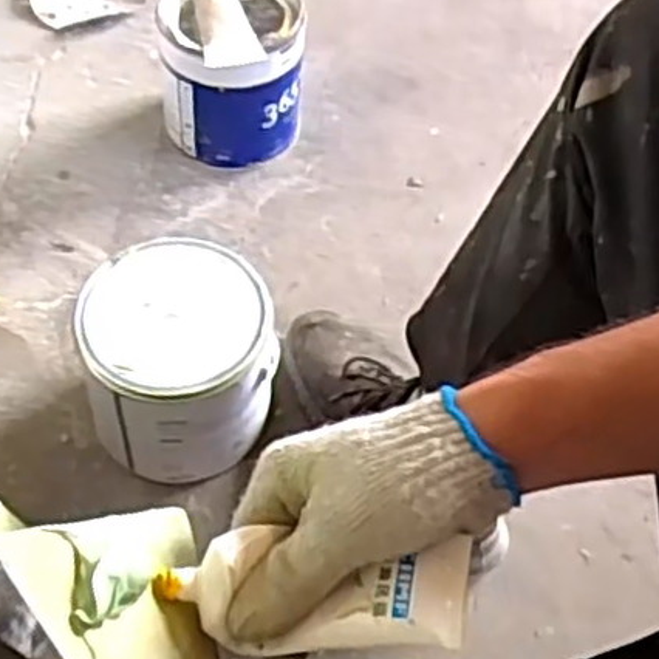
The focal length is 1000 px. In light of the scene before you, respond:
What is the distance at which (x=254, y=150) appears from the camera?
1067 millimetres

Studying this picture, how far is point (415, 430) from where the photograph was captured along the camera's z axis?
0.397 metres

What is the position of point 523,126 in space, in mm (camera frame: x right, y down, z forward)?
(222, -233, 1134)

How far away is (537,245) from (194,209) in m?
0.506

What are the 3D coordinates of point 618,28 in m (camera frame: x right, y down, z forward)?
(0.160, -0.166, 0.546)

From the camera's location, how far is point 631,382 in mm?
396

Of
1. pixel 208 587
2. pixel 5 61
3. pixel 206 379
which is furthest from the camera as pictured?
pixel 5 61

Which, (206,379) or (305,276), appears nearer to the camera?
(206,379)

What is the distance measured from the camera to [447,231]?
1.046 meters

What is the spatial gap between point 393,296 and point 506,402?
23.34 inches

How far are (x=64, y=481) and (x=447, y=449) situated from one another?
1.832 feet

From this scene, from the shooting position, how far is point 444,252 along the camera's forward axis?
1022 millimetres

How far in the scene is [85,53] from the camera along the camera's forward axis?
118.5 centimetres

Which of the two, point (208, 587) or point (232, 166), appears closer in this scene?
point (208, 587)

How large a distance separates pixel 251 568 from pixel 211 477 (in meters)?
0.470

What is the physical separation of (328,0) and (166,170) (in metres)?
0.338

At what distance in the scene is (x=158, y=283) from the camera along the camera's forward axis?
81.2cm

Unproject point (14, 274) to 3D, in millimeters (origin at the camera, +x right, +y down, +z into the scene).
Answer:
(-308, -54, 984)

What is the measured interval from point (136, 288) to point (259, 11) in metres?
0.372

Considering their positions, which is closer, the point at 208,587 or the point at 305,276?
the point at 208,587

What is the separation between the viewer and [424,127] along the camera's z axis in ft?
3.688

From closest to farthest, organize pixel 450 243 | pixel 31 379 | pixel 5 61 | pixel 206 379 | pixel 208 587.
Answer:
pixel 208 587, pixel 206 379, pixel 31 379, pixel 450 243, pixel 5 61

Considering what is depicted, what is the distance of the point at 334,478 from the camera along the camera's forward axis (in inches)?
15.59
